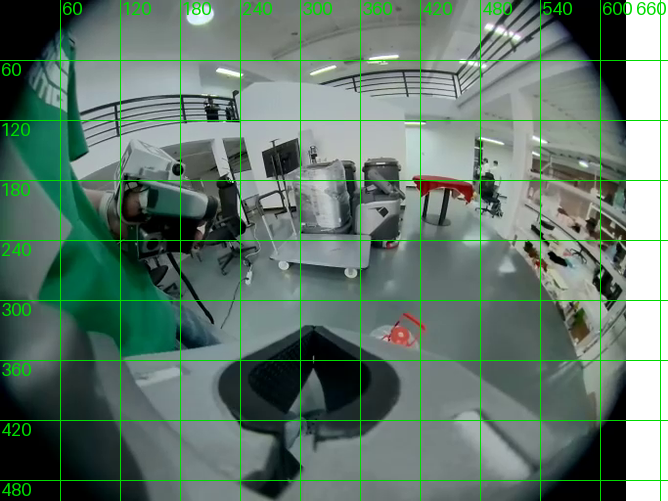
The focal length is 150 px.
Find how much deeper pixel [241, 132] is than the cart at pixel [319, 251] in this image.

1.58 m

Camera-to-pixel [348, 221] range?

2.09 m

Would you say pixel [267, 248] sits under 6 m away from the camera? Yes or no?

yes

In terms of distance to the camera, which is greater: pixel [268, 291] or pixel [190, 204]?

pixel [268, 291]

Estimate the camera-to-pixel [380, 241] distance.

1.73 m

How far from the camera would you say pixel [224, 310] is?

1.31 m

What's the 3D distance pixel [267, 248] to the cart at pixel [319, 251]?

1.06 m

